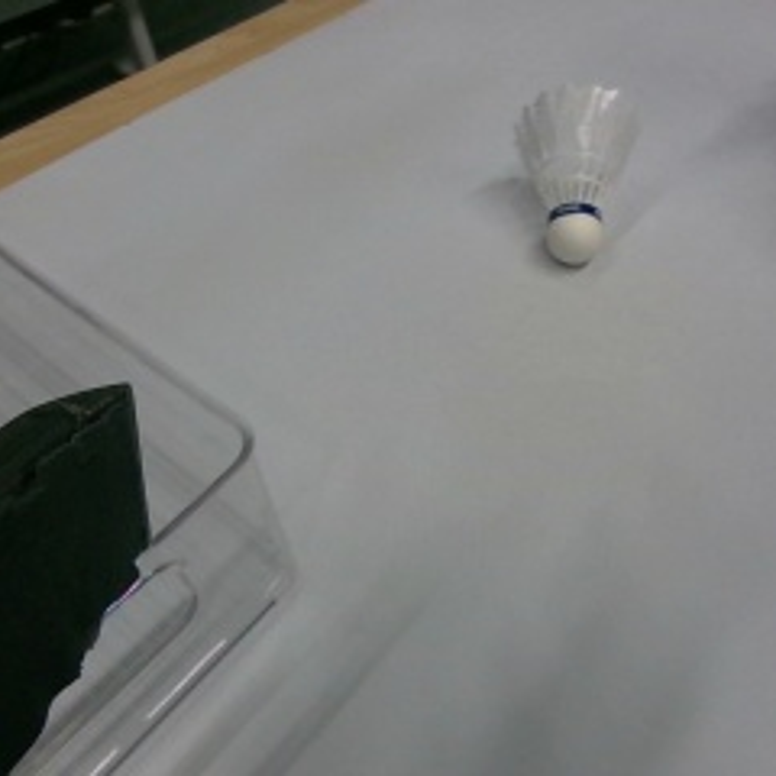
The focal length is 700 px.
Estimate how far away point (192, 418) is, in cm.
20.7
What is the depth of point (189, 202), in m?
0.375
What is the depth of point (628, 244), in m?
0.345
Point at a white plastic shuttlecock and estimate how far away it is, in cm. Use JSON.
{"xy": [577, 124], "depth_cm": 33.2}
